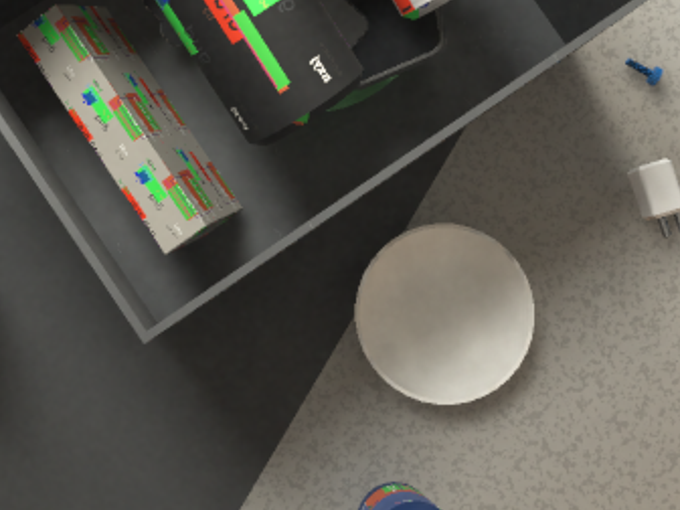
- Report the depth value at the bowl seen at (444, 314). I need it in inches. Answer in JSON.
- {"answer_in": 37.8}
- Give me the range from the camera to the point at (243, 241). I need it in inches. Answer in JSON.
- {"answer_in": 37.3}
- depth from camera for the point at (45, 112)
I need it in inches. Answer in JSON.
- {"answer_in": 36.9}
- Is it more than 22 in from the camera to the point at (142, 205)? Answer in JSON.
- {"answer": true}
